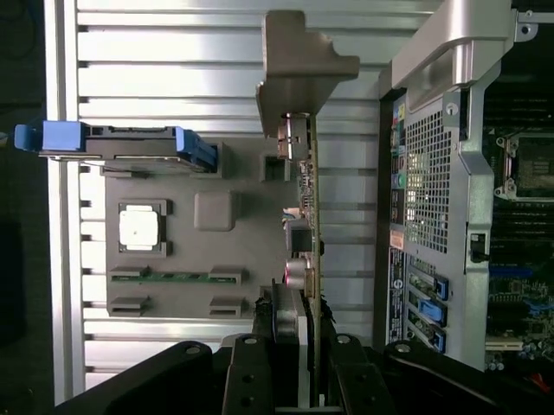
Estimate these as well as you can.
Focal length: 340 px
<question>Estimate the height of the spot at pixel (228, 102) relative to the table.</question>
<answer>0.0 inches</answer>
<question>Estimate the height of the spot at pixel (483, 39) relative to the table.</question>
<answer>6.1 inches</answer>
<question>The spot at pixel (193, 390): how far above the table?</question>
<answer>11.6 inches</answer>
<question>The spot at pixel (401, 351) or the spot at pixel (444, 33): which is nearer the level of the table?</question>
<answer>the spot at pixel (444, 33)</answer>
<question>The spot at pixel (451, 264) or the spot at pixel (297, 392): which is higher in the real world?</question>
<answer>the spot at pixel (297, 392)</answer>
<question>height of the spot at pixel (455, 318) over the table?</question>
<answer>5.7 inches</answer>
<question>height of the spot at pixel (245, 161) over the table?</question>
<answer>0.0 inches</answer>
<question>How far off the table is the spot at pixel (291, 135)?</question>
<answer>10.3 inches</answer>
